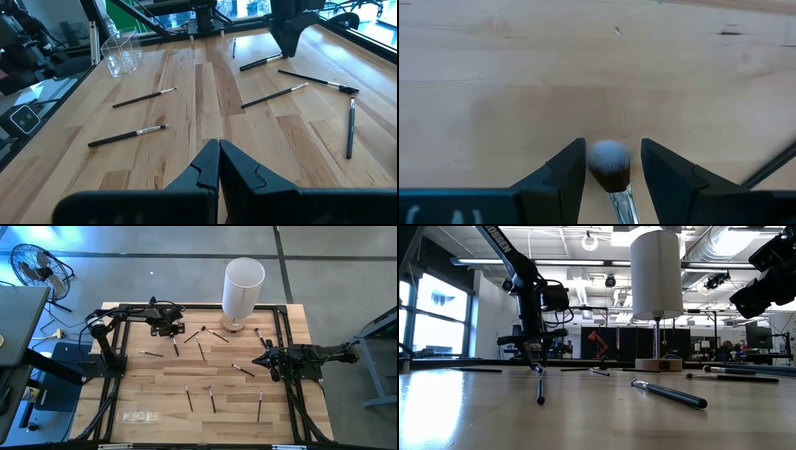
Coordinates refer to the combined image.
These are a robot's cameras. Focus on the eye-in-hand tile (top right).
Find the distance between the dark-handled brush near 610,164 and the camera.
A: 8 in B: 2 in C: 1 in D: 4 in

D: 4 in

